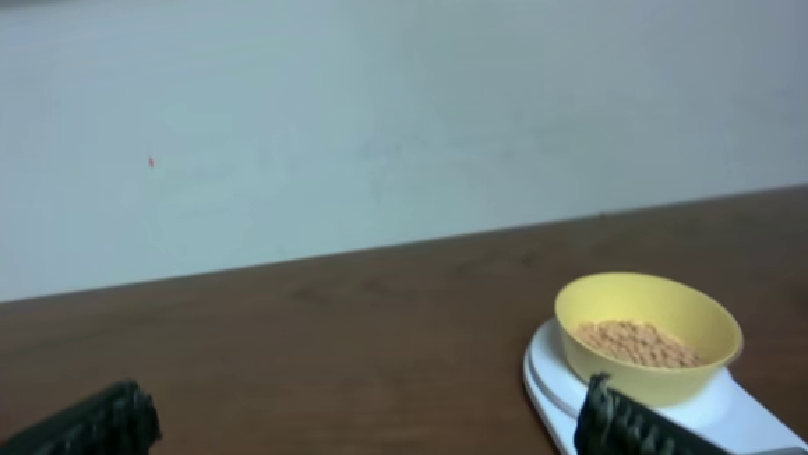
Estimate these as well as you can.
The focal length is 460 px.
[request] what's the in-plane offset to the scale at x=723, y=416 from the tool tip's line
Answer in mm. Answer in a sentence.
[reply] Aligning the claw with the scale in the gripper's frame takes 251 mm right and 173 mm down.
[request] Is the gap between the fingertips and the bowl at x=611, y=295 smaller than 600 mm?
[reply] yes
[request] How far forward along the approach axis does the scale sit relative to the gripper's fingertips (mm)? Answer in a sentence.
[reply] The forward distance from the fingertips along the gripper's axis to the scale is 164 mm.
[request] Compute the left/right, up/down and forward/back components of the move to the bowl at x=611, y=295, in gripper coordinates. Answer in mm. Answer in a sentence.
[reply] Using the gripper's own axes, the move from the fingertips to the bowl at x=611, y=295 is 203 mm right, 128 mm down and 255 mm forward.
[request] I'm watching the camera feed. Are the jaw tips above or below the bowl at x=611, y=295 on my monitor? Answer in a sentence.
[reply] The jaw tips appear below the bowl at x=611, y=295 in the photo.
